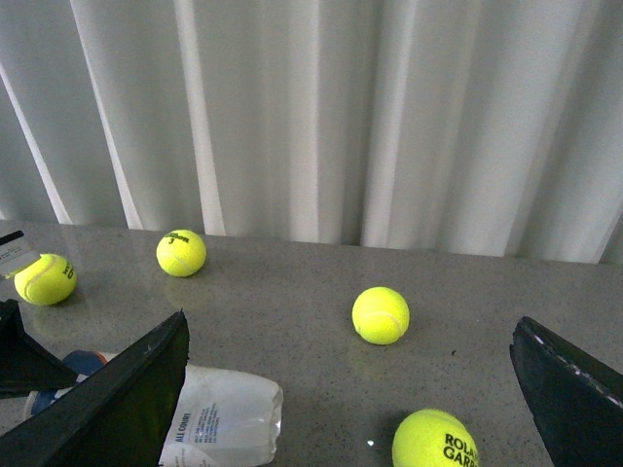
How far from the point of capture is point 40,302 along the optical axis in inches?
19.61

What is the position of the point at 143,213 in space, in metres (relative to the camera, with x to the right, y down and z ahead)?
(-0.292, -0.043, 0.670)

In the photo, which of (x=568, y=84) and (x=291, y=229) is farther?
(x=291, y=229)

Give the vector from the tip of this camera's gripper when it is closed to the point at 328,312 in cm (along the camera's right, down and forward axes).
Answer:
(1.4, 7.6, 41.5)

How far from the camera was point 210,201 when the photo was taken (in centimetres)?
64.3

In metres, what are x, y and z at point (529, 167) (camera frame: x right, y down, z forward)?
(0.322, -0.105, 0.571)

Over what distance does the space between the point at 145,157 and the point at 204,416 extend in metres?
0.464

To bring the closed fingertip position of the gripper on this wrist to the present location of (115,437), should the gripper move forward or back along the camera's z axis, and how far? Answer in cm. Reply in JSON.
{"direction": "back", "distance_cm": 3.0}

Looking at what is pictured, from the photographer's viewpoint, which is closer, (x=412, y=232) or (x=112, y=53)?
(x=112, y=53)

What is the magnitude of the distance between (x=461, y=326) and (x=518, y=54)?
1.186 feet

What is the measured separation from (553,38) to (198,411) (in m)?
0.580

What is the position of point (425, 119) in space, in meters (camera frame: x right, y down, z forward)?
(0.163, -0.170, 0.551)

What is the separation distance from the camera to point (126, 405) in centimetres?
7.3

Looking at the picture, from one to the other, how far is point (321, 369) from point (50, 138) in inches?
21.99

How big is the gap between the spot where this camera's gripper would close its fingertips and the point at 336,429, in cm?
31.5

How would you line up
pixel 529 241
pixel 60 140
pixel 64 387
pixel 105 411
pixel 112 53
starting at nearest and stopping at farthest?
pixel 105 411, pixel 64 387, pixel 112 53, pixel 60 140, pixel 529 241

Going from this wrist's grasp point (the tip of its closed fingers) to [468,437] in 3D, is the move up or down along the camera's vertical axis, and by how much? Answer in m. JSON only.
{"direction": "down", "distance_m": 0.133}

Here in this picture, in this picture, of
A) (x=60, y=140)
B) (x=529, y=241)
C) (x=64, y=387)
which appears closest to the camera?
(x=64, y=387)

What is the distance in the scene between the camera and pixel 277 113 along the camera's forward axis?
58.0 cm

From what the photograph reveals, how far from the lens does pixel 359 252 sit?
65.0 centimetres

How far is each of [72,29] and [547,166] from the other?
28.62 inches

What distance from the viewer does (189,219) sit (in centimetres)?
71.3

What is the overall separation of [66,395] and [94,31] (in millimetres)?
586

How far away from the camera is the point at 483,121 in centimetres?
55.5

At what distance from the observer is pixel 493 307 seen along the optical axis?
0.531m

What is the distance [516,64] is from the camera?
0.507m

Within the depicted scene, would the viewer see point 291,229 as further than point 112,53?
Yes
